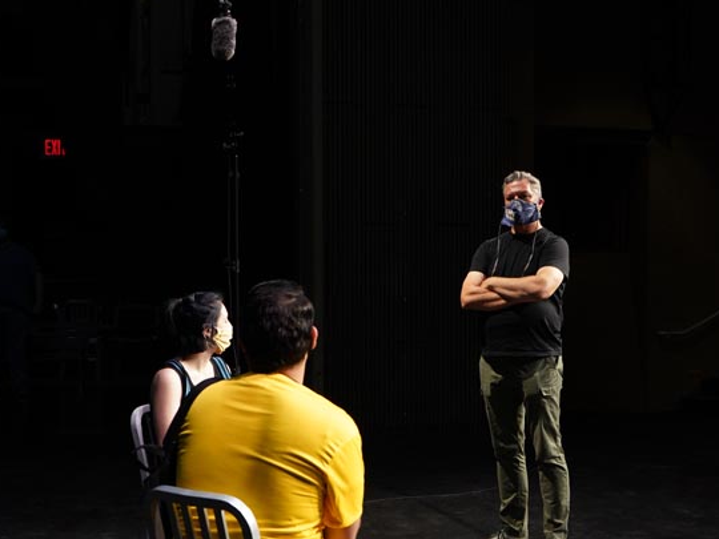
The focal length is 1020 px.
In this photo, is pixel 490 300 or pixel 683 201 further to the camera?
pixel 683 201

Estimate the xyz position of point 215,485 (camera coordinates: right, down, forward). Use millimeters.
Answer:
(-304, 454, 2146)

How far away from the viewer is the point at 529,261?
4262 millimetres

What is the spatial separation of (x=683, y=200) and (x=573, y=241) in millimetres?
1095

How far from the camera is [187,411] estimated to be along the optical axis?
230cm

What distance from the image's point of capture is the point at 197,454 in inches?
85.5

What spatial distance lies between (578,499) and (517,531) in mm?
1253

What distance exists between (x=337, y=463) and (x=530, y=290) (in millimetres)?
2149

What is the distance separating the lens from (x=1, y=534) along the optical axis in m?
4.83

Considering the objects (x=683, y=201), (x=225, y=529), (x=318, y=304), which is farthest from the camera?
(x=683, y=201)

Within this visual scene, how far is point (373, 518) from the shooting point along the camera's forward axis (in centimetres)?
512

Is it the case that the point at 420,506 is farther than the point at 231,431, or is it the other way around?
the point at 420,506

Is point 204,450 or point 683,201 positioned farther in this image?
point 683,201

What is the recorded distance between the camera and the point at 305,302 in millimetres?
2267

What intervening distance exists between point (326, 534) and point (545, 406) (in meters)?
2.08

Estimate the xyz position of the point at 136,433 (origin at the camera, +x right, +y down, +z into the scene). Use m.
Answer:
(-0.73, 0.54, 3.36)

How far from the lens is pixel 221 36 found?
5.27m

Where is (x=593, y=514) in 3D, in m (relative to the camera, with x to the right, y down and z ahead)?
(1.19, 1.25, 5.20)

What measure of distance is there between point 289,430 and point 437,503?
350cm

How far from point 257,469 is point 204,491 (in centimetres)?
12

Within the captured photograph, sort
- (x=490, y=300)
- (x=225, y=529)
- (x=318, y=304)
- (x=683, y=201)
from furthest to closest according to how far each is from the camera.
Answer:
(x=683, y=201) → (x=318, y=304) → (x=490, y=300) → (x=225, y=529)

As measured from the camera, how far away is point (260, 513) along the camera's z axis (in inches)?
84.0

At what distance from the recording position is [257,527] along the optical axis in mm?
2051
